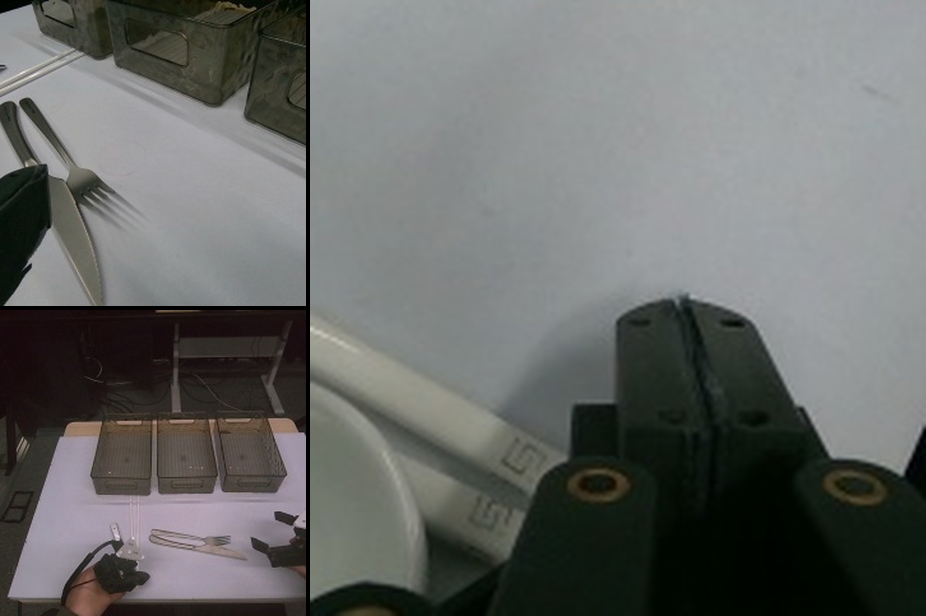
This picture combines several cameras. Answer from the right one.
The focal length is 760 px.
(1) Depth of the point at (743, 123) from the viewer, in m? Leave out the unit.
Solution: 0.130
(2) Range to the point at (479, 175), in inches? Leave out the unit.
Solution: 4.7
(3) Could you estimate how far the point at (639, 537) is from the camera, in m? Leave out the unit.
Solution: 0.059
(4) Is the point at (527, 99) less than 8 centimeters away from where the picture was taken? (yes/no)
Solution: no
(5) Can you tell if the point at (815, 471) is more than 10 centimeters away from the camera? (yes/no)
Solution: no
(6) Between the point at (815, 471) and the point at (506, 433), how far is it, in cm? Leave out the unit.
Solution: 5.2
